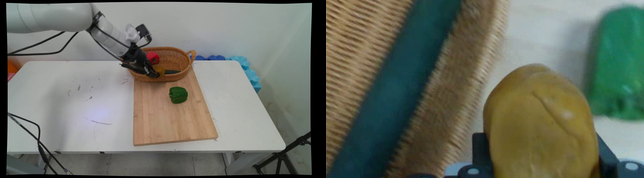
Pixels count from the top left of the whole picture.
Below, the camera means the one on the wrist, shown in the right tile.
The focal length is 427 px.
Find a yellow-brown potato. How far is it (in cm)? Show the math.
Location: (542, 142)
Edge pixels: (489, 151), (596, 136)
Size in the image = sqrt((596 - 489)^2 + (151 - 136)^2) = 108 px
Physical size: about 4.1 cm
Depth = focal length * physical size / size in the image = 427 * 4.1 / 108 = 16.2 cm
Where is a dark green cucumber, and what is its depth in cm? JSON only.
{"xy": [387, 128], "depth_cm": 30.3}
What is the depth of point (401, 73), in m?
0.313
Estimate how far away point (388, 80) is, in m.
0.310
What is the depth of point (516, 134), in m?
0.162
